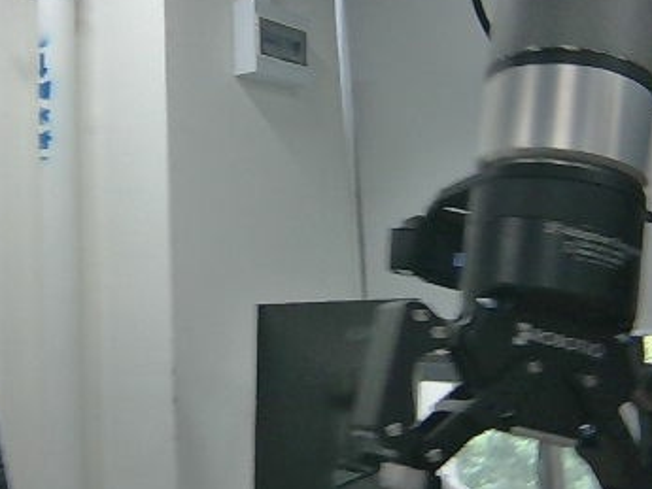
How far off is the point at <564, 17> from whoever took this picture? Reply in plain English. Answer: From the lens, the point at <564, 17> is about 37.3 centimetres away.
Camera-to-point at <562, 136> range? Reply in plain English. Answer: Seen from the camera, the point at <562, 136> lies at a depth of 35.7 centimetres.
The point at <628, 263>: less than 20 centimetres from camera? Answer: no
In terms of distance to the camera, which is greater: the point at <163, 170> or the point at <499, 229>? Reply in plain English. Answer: Of the point at <163, 170> and the point at <499, 229>, the one with the larger depth is the point at <163, 170>.
